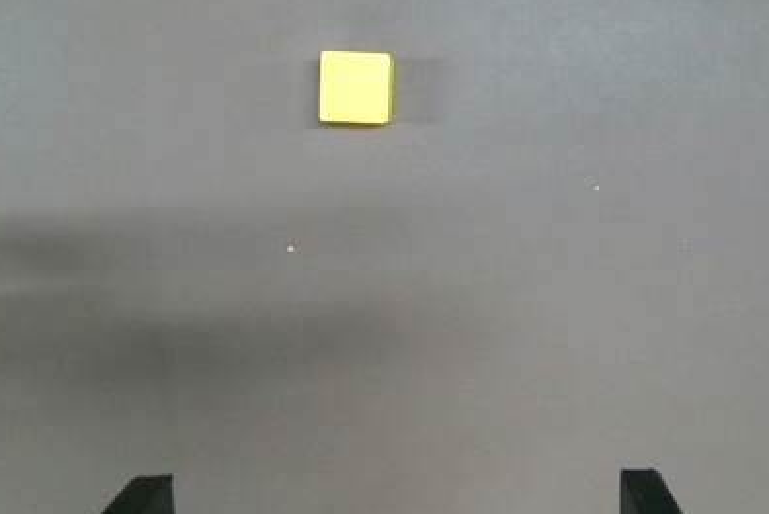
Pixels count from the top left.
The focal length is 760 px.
forward reach from fingertips to the yellow block (centimetres): 37.8
alignment offset from the tool axis to the yellow block (centimetres; positive means left and down): (4.8, -10.8)
